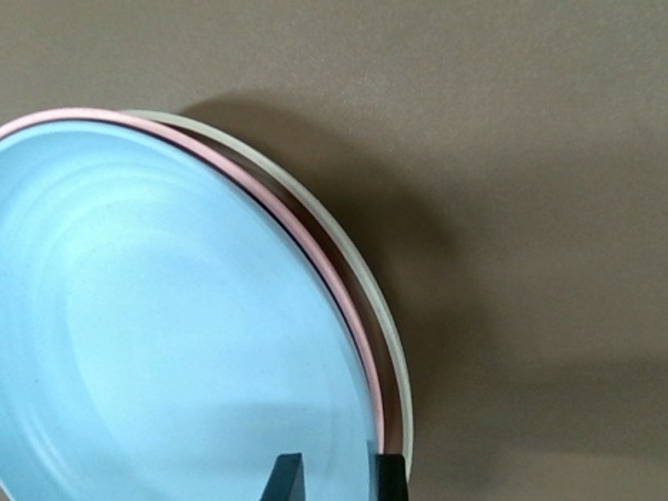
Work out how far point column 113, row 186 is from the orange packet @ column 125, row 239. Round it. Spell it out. Not in this picture.
Can you tell me which is farther away, point column 247, row 201 or the blue plate @ column 143, row 354? The blue plate @ column 143, row 354.
Quick one: depth of the pink plate @ column 330, row 277? Round it. Spell it out. Six inches.
For this image, is point column 2, row 289 less than 10 inches away from the camera? Yes.
Give the pixel coordinates of a cream-beige plate. column 394, row 358
